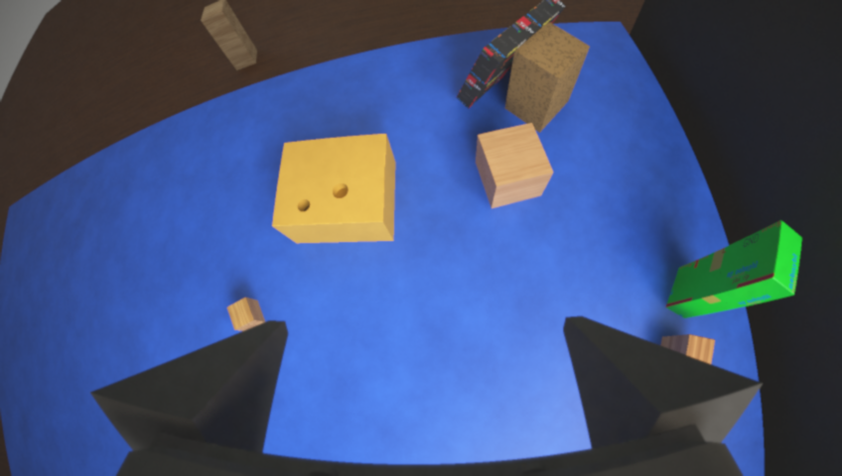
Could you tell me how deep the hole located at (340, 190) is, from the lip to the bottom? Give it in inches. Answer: 0.5 inches
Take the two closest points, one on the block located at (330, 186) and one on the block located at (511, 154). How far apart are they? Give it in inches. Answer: 3.7 inches
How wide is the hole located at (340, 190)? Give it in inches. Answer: 0.7 inches
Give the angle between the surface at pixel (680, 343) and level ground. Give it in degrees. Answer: 90 deg
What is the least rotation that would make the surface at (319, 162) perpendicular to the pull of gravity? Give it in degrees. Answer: 0 deg
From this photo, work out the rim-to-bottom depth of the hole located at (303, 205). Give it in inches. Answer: 0.7 inches
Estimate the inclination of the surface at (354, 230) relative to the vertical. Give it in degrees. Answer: 0 deg
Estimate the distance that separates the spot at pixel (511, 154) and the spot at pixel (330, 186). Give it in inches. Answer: 7.3 inches
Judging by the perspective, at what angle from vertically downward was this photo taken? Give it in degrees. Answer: 17 deg
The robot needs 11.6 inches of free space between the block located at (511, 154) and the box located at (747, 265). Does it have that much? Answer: no
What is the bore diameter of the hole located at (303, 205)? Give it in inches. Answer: 0.5 inches
